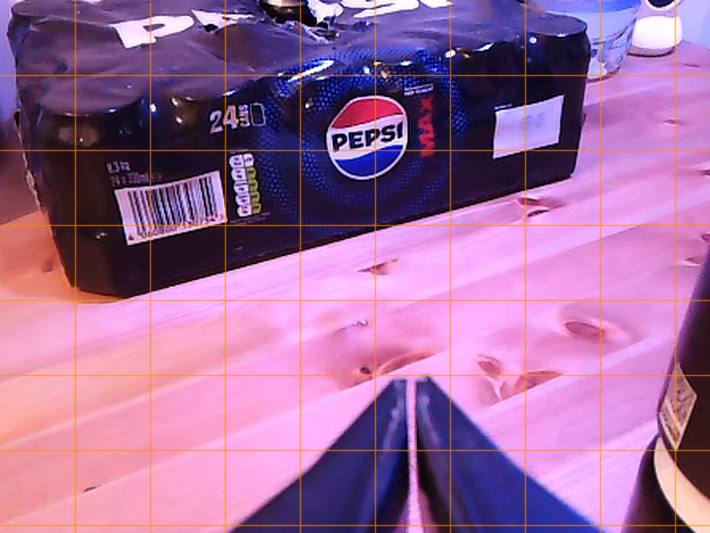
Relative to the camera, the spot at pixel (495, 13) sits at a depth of 53.9 cm.
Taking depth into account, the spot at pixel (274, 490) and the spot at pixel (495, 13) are 38.7 cm apart.
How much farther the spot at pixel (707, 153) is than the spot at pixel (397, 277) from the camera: 14.1 cm.
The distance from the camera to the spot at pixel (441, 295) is 44.9 cm.
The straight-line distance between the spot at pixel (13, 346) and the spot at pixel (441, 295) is 24.9 cm.
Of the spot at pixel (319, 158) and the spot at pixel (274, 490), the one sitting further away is the spot at pixel (319, 158).
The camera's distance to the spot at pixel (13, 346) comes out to 41.6 cm.
